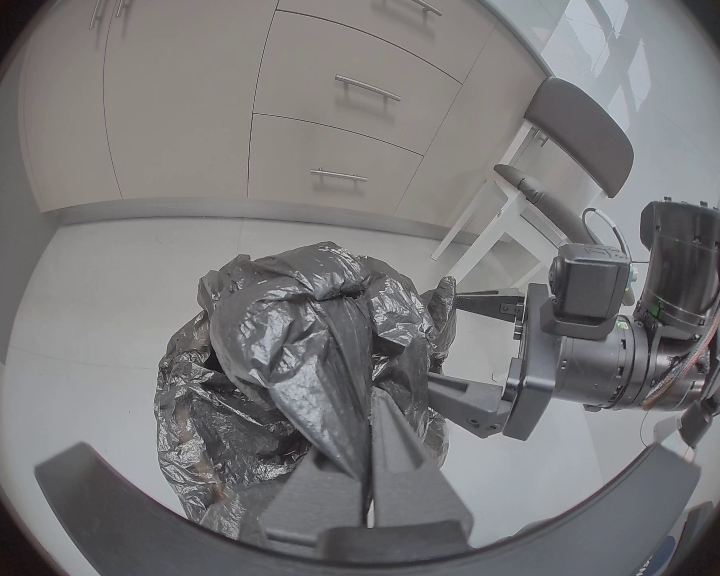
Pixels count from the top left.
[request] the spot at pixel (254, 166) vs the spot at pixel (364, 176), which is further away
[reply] The spot at pixel (364, 176) lies farther out.
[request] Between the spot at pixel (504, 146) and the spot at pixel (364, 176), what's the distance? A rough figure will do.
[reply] 49 cm or so.
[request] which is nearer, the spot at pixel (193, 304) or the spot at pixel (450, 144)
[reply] The spot at pixel (193, 304) is closest.
